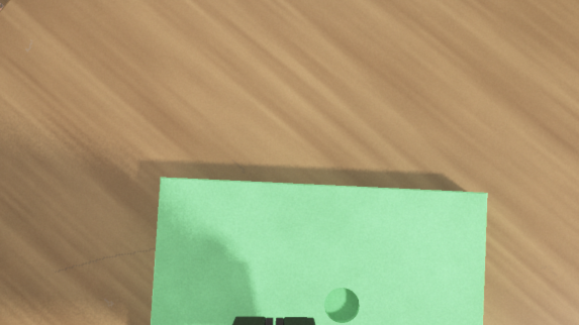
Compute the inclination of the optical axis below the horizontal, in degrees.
81
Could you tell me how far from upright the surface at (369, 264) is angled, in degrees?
90
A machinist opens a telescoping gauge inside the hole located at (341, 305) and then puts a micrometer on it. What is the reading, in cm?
1
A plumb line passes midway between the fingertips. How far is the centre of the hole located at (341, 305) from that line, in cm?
2
